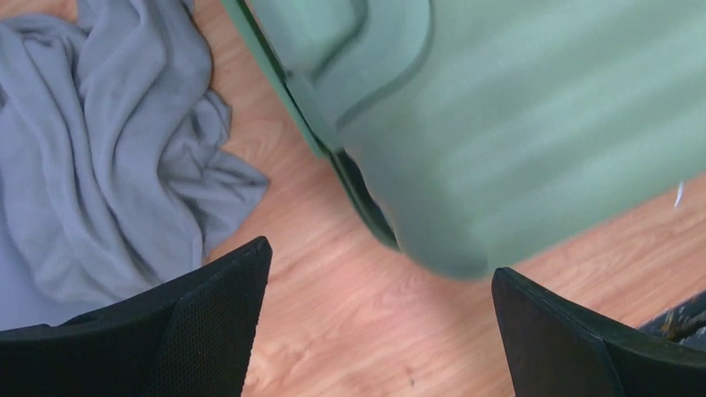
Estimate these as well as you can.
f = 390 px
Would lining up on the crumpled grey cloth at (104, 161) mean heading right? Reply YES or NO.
NO

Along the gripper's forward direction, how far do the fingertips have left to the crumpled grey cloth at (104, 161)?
0.150 metres in the pointing direction.

